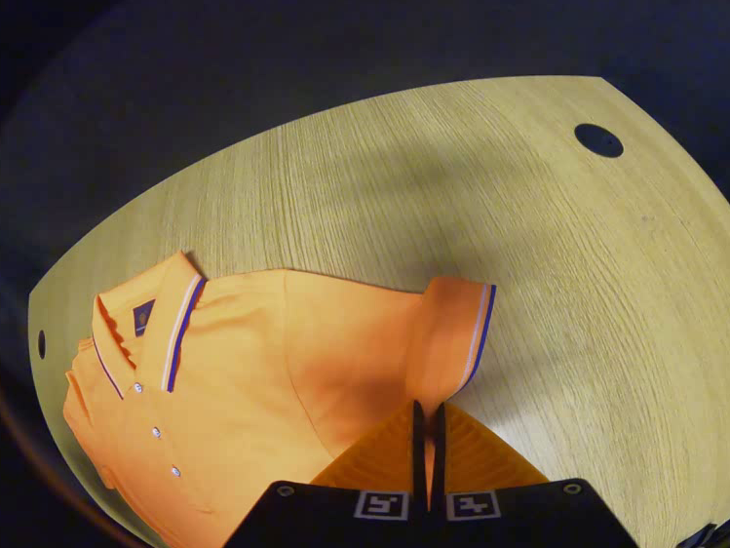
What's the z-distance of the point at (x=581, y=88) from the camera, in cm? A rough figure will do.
24 centimetres.

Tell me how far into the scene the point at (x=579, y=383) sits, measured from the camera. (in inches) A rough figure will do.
6 inches.

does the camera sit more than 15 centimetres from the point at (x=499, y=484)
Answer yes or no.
No.

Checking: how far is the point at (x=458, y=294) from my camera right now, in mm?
158 millimetres.

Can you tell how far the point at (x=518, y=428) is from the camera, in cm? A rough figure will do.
15 centimetres.

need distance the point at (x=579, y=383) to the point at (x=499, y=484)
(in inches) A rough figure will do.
5 inches.

